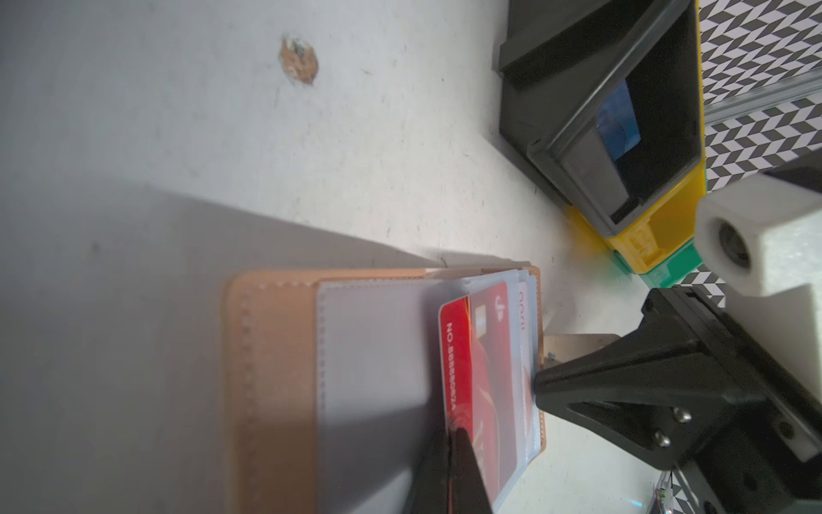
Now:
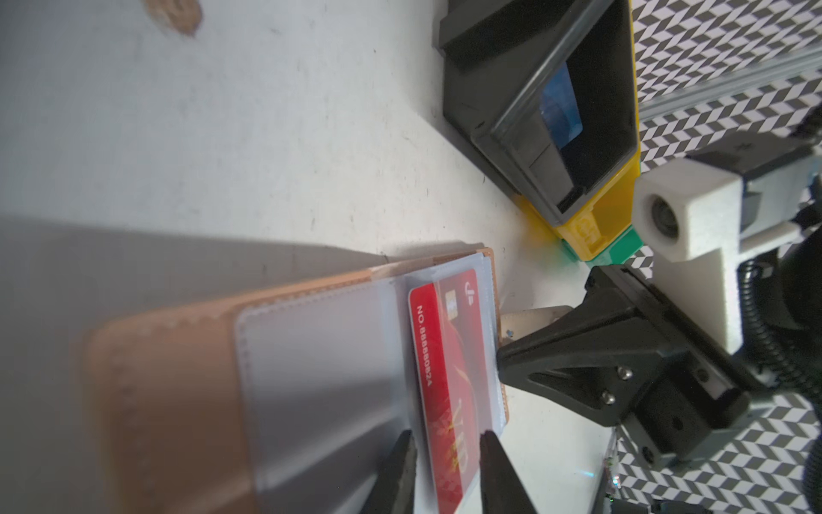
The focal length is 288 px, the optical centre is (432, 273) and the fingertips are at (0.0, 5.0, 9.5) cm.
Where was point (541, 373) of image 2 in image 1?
[584, 403]
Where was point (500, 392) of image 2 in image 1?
[536, 418]
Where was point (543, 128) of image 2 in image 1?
[599, 141]
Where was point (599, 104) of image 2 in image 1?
[659, 114]
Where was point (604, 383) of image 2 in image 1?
[658, 422]
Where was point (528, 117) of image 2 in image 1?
[584, 132]
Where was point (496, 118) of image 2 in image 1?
[553, 135]
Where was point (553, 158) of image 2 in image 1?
[608, 170]
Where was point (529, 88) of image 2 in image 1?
[587, 105]
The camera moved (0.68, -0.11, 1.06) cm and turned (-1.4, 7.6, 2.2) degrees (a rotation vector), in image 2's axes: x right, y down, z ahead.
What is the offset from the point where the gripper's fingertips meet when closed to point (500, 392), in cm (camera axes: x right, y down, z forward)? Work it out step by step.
In image 1: (536, 418)
Lens distortion: small
Without the rotation = (536, 418) rotated by (1.4, -7.6, -2.2) degrees = (499, 401)
Parallax in y = 401 - 392 = 9 px, too small to triangulate
Estimated depth ≈ 17.2 cm
Right of the camera ≈ 4.0 cm
Down from the camera ≈ 6.7 cm
From the fingertips = (right, down, depth) - fingertips = (4.0, 6.7, 17.2) - (0.0, 5.0, 9.5) = (4.0, 1.7, 7.7) cm
Between the fingers? no
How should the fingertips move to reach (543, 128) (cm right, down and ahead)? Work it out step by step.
In image 1: (599, 141)
Lens distortion: small
Without the rotation = (599, 141) rotated by (1.4, -7.6, -2.2) degrees = (548, 136)
Parallax in y = 136 - 128 = 8 px, too small to triangulate
Estimated depth ≈ 13.7 cm
Right of the camera ≈ 5.3 cm
Down from the camera ≈ -6.5 cm
From the fingertips = (right, down, depth) - fingertips = (5.3, -6.5, 13.7) - (0.0, 5.0, 9.5) = (5.3, -11.5, 4.2) cm
Between the fingers? no
